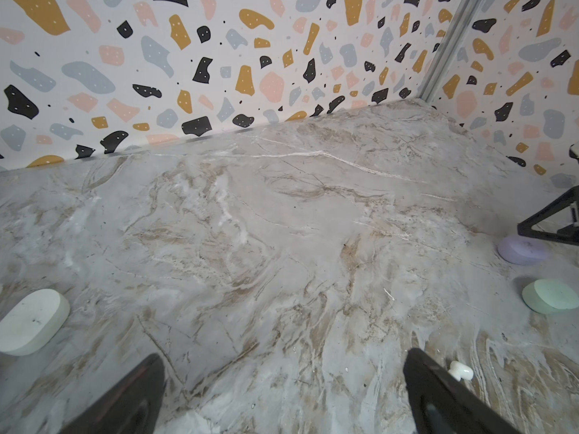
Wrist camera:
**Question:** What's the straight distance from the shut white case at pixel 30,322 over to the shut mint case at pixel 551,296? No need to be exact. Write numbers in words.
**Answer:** Twenty-four inches

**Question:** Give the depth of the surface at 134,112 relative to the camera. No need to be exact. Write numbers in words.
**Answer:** Seventeen inches

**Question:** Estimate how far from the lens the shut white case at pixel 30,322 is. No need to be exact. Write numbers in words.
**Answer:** Nine inches

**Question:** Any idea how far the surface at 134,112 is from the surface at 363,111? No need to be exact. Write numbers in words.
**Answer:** Twenty inches

